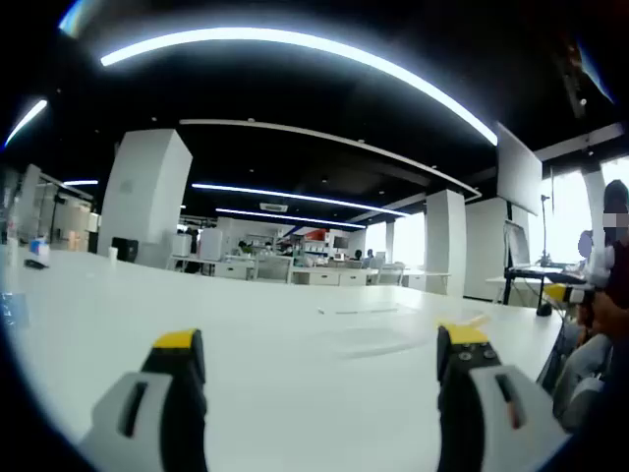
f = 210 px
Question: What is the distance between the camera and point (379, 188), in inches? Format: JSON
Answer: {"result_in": 188.3}

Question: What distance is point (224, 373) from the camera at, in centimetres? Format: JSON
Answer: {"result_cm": 21.6}

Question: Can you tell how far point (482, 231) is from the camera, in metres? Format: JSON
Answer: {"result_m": 3.986}

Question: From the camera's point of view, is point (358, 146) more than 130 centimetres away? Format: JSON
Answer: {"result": true}

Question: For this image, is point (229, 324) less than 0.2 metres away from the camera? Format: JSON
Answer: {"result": false}

